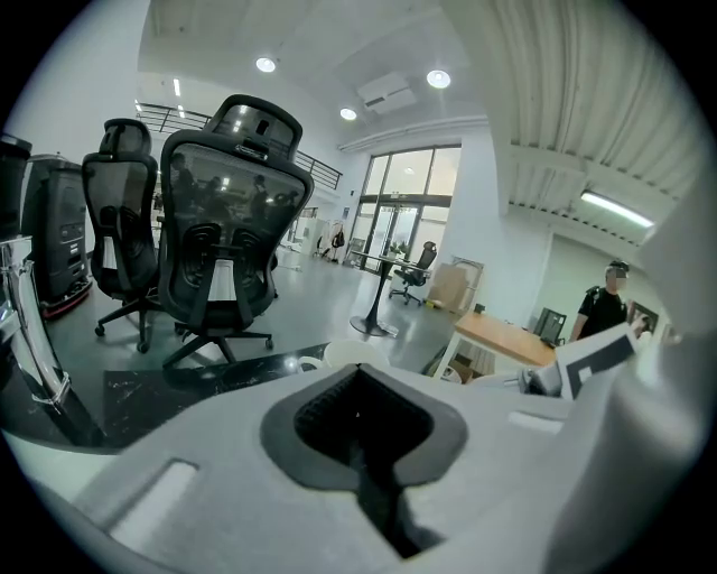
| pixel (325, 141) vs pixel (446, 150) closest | pixel (446, 150) |
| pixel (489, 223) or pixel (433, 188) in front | pixel (489, 223) |
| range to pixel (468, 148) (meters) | 3.0 |
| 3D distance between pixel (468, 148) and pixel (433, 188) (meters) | 1.4 |
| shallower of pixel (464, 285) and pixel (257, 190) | pixel (257, 190) |
